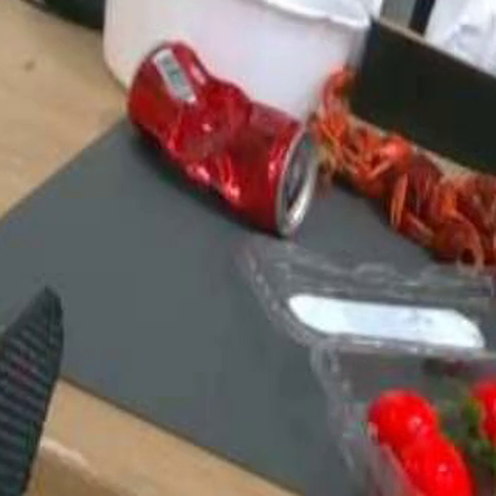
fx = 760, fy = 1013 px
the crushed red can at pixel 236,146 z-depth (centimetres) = 45.4
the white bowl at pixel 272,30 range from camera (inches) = 20.6
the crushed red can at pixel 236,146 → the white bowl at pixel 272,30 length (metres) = 0.098
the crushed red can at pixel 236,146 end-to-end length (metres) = 0.127
